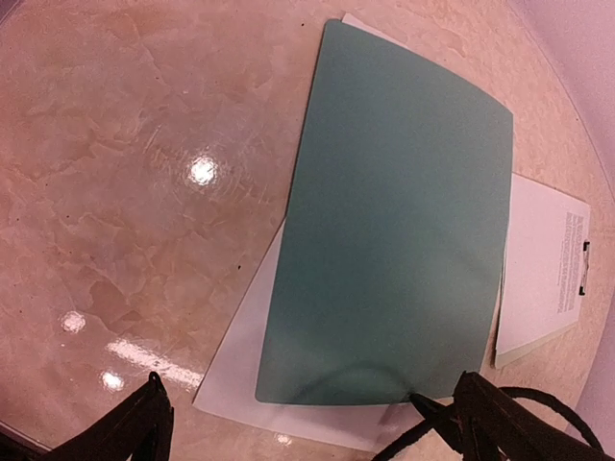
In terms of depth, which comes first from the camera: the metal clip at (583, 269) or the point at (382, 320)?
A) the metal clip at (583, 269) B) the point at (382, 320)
B
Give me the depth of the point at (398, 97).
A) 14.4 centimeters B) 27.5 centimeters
B
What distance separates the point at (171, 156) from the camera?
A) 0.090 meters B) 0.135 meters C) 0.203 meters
C
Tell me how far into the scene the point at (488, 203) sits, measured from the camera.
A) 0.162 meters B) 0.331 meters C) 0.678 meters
B
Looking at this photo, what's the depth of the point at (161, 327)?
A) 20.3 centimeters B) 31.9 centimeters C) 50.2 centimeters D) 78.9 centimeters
A
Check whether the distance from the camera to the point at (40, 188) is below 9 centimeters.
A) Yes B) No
B
